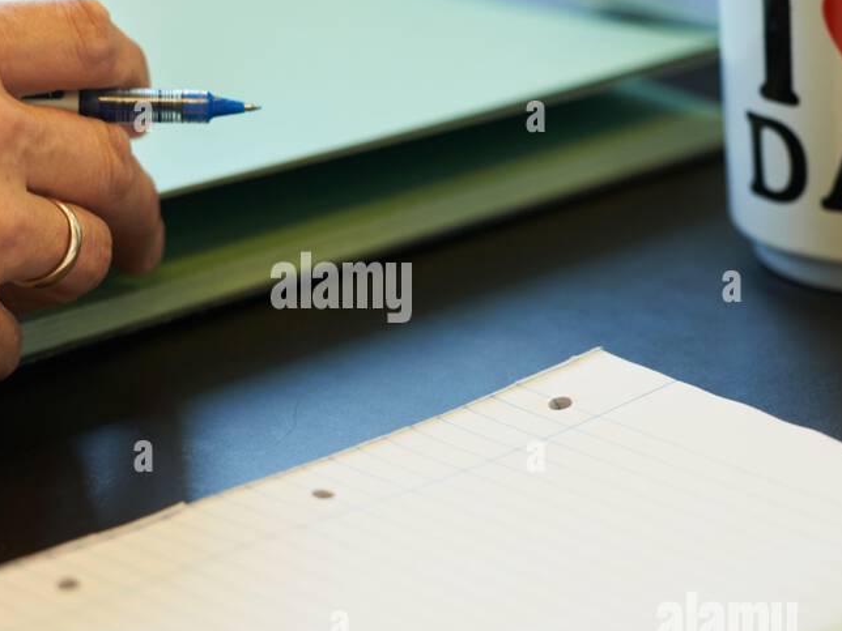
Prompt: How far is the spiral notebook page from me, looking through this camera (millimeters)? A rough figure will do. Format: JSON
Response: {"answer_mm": 604}

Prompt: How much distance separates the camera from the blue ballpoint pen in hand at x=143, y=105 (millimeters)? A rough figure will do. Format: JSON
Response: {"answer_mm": 739}

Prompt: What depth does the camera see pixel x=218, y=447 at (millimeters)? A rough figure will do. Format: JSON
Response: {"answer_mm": 693}

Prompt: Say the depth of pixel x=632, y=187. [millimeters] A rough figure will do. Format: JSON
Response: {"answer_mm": 823}

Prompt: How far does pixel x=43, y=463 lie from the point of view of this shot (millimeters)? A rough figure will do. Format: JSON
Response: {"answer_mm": 694}

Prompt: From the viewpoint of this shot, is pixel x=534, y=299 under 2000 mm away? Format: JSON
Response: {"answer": true}

